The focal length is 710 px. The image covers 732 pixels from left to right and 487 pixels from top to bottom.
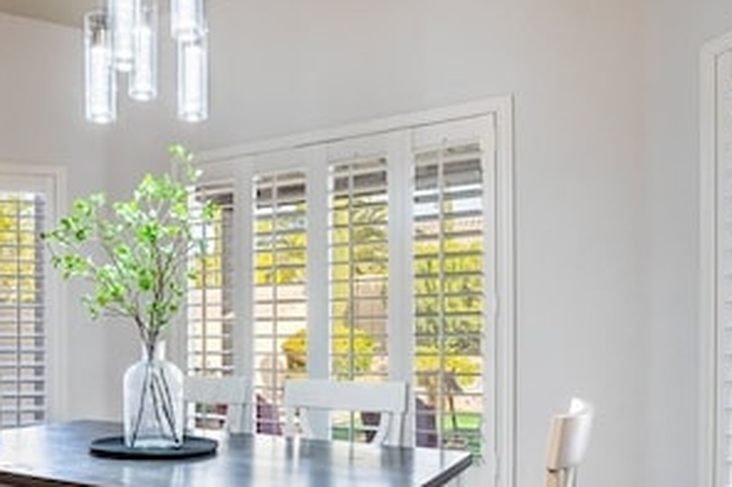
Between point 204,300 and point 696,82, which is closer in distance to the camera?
point 696,82

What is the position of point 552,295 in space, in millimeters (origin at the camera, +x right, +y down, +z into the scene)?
(679, 215, 2866)

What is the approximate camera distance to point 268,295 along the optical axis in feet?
10.8

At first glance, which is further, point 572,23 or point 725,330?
point 572,23

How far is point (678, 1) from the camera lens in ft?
9.15

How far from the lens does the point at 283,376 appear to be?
10.6 feet

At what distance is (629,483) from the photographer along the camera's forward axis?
269cm

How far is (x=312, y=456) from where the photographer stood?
2.02 metres

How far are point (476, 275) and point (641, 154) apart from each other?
0.70 meters

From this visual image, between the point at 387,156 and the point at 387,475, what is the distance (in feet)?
5.53

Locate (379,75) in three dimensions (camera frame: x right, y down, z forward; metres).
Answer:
(0.03, -0.71, 3.27)

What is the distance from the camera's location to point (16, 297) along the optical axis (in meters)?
3.52

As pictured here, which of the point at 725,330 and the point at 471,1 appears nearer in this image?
the point at 725,330

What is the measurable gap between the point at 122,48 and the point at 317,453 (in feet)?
4.35

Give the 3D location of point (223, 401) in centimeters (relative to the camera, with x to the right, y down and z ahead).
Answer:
(-56, 62, 268)

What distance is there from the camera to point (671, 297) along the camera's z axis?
8.78ft

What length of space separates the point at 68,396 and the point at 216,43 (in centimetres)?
201

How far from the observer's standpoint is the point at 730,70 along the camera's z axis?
8.45 ft

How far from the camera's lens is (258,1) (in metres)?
3.62

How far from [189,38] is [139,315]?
796mm

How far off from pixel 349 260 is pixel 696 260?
127cm
